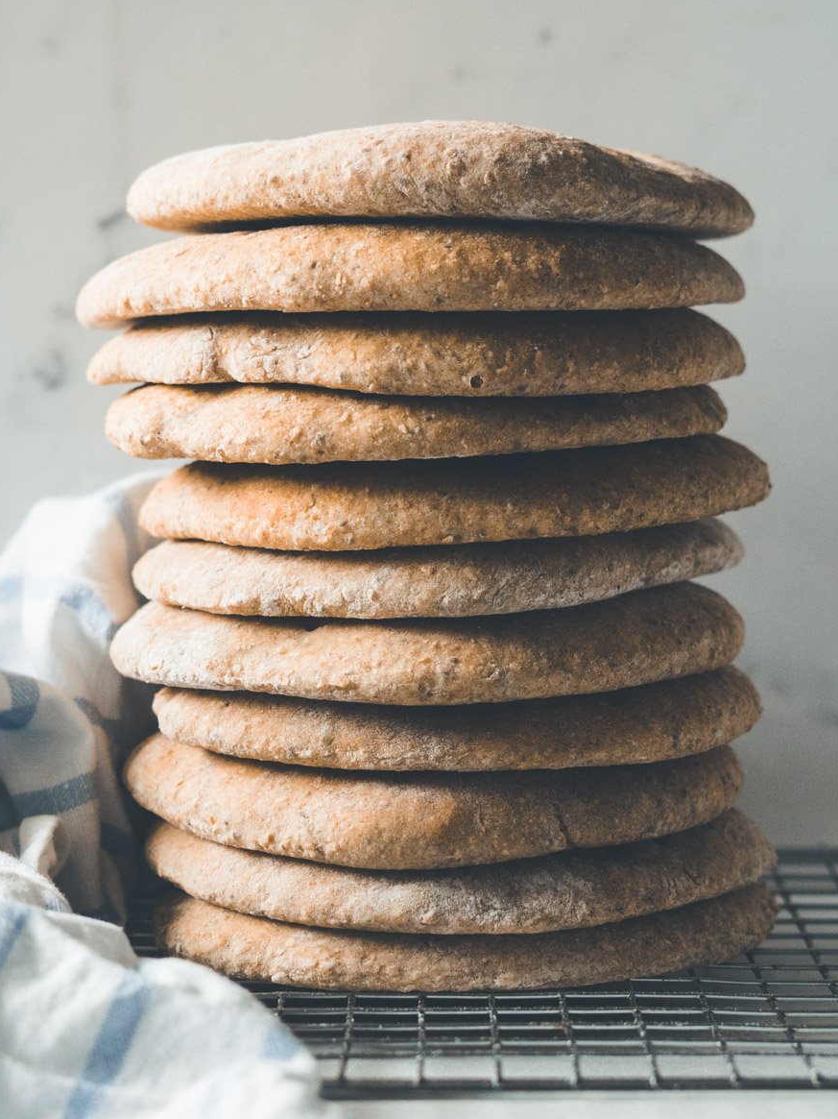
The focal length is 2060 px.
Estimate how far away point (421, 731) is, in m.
0.487
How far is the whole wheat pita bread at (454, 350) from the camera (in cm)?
46.9
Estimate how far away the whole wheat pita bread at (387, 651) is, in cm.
48.1
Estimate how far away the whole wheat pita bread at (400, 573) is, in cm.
47.7
